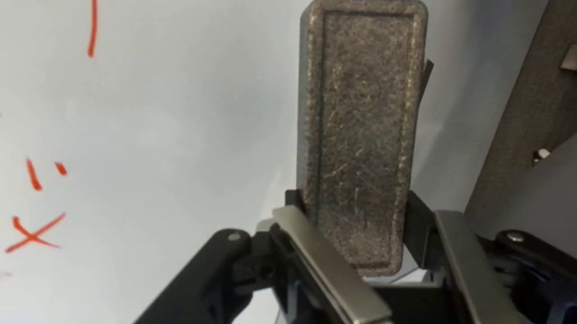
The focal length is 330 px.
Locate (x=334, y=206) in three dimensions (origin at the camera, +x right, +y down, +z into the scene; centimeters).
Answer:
(1.9, 1.8, 14.0)

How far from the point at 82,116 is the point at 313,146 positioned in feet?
0.722

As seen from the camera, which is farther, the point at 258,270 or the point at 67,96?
the point at 67,96

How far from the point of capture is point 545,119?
105.6 cm

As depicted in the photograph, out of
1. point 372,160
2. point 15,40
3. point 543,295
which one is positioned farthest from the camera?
point 15,40

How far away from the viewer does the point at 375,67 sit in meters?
0.131

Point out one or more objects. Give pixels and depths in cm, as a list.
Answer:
- whiteboard (180, 112): 28.9 cm

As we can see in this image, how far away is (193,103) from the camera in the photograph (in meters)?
0.289

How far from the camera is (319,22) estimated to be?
0.413 ft

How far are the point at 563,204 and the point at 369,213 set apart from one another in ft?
1.154

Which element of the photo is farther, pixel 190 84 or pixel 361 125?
pixel 190 84

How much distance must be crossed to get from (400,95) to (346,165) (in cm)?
3.6

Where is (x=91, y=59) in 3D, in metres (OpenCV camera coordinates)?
(-0.152, -0.079, 0.252)

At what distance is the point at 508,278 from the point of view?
107 mm

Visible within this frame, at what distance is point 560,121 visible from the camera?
41.65 inches

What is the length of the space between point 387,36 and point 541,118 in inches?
47.29

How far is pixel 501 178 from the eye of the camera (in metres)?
1.113

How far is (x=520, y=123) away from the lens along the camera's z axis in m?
1.059
